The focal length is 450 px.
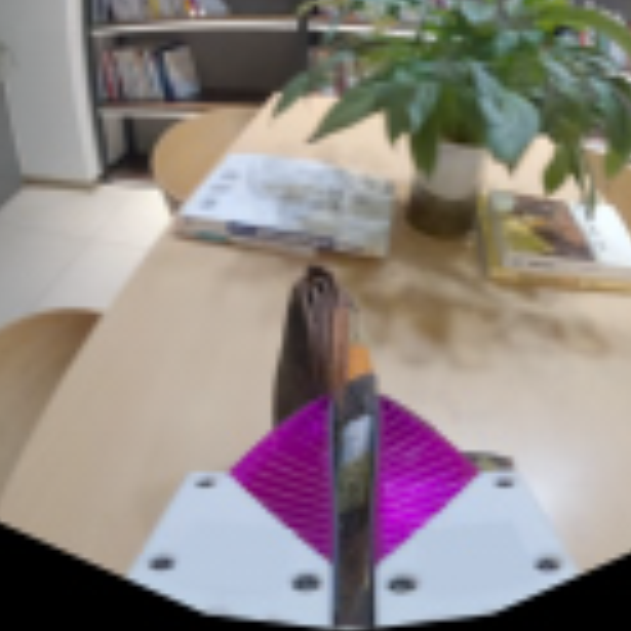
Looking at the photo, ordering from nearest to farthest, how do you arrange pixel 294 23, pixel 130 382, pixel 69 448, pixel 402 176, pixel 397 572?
pixel 397 572 → pixel 69 448 → pixel 130 382 → pixel 402 176 → pixel 294 23

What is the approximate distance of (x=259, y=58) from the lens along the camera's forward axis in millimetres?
1856

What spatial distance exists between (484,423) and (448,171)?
30.4 cm

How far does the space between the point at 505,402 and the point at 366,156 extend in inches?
20.32

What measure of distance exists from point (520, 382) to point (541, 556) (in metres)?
0.356

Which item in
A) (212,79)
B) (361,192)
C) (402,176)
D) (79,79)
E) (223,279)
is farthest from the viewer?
(212,79)

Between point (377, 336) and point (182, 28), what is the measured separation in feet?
5.766

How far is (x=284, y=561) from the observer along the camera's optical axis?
0.266 feet

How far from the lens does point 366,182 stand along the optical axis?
0.610 metres

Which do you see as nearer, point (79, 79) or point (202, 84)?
point (79, 79)

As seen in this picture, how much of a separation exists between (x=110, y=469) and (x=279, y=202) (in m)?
0.379

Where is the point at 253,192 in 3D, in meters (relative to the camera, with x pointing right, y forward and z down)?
(-0.082, 0.571, -0.159)

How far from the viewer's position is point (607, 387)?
0.381 metres

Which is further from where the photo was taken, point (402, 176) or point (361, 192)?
point (402, 176)

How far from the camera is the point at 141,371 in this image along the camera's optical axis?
0.403 meters

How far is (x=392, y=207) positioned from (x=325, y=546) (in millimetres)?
576

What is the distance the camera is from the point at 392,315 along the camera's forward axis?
0.464 m

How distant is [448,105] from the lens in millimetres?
362

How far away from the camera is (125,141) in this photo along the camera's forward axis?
7.261ft

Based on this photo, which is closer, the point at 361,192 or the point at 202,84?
the point at 361,192

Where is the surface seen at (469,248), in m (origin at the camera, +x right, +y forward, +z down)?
(0.197, 0.549, -0.081)

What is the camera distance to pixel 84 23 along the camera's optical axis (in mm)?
1539

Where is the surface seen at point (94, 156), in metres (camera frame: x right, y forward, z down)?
(-1.165, 2.024, -0.763)
